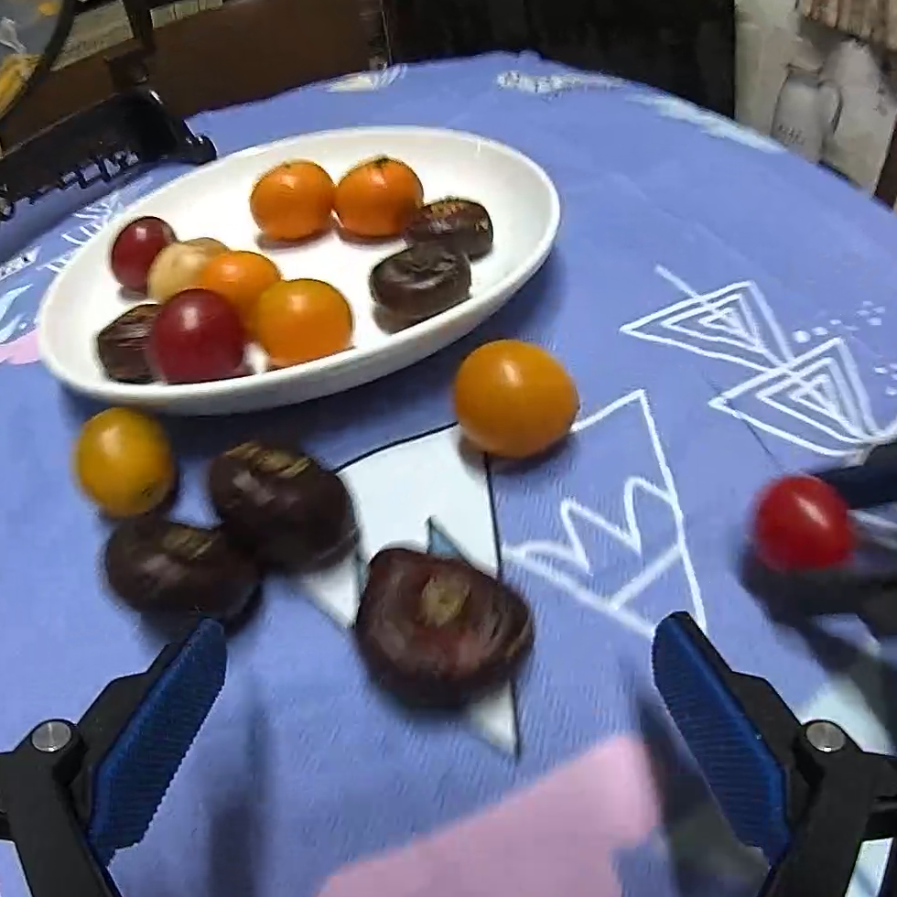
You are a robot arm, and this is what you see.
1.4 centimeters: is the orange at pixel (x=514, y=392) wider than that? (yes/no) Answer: yes
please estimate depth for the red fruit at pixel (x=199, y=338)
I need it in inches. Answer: Roughly 6.9 inches from the viewpoint.
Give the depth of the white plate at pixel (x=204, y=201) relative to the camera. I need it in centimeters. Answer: Close to 30.5 centimeters.
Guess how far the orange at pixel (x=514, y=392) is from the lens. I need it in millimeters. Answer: About 157 millimeters.
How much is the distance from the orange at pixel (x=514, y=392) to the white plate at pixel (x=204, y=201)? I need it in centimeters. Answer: I'd say 26.8 centimeters.
